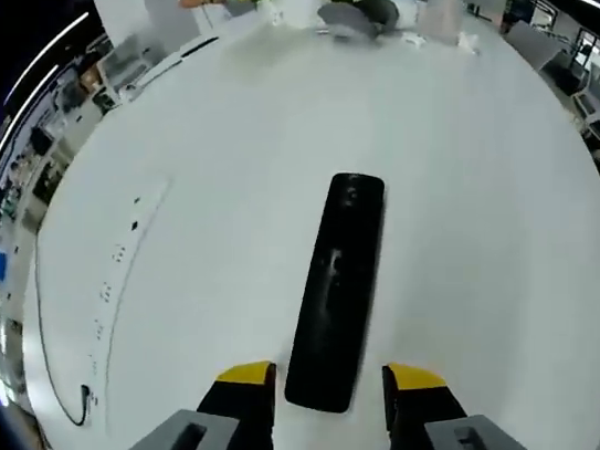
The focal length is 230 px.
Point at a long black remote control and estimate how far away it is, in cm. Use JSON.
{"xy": [323, 369], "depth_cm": 11.7}
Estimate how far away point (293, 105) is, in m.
0.211
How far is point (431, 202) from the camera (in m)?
0.161
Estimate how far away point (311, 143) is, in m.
0.188
